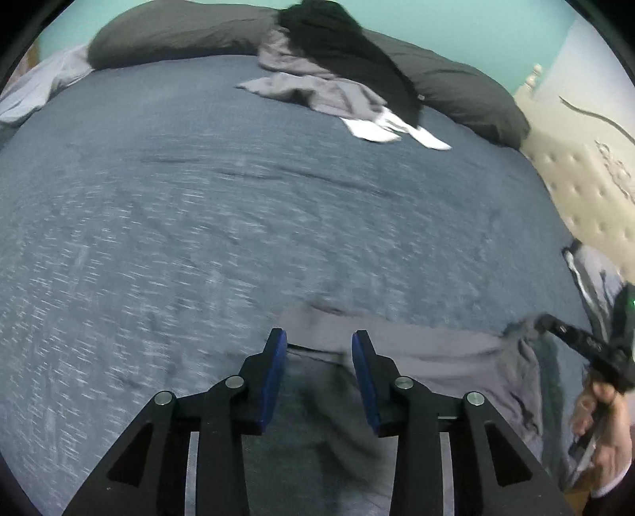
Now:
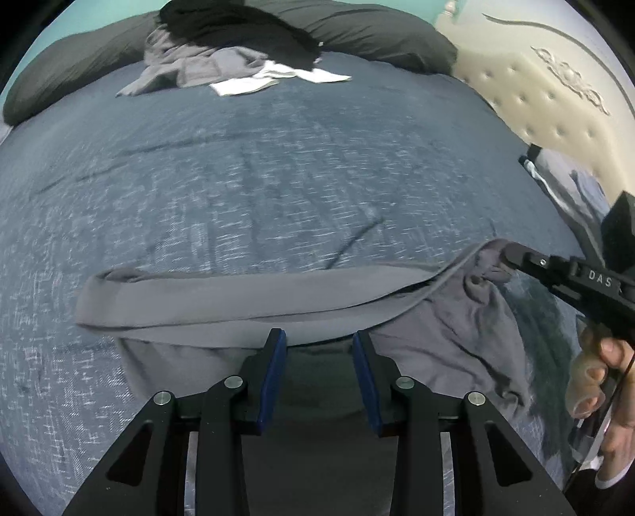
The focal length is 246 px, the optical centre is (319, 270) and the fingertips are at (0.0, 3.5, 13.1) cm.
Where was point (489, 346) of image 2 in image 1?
[526, 390]
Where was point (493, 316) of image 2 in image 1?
[533, 370]
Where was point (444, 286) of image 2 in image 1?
[505, 344]
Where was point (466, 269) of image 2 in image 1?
[521, 333]
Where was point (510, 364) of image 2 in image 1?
[535, 404]
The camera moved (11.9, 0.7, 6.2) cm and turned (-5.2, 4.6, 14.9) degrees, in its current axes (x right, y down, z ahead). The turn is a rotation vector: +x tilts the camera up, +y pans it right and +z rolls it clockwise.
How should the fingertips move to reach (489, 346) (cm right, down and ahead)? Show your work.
Same point in image 1: (526, 390)
Lens distortion: too large to triangulate
Depth ≈ 16.0 cm
Right of the camera ≈ 14.1 cm
Down from the camera ≈ 6.3 cm
From the fingertips = (right, down, depth) - fingertips = (14.1, 6.3, 16.0) - (0.0, 3.5, 13.1) = (14.1, 2.8, 2.9) cm
Between the fingers? no
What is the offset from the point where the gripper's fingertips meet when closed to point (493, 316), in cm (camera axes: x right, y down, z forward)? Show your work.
Same point in image 1: (533, 370)
Lens distortion: too large to triangulate
Depth ≈ 16.8 cm
Right of the camera ≈ 14.8 cm
Down from the camera ≈ 3.9 cm
From the fingertips = (right, down, depth) - fingertips = (14.8, 3.9, 16.8) - (0.0, 3.5, 13.1) = (14.8, 0.4, 3.7) cm
Between the fingers? no
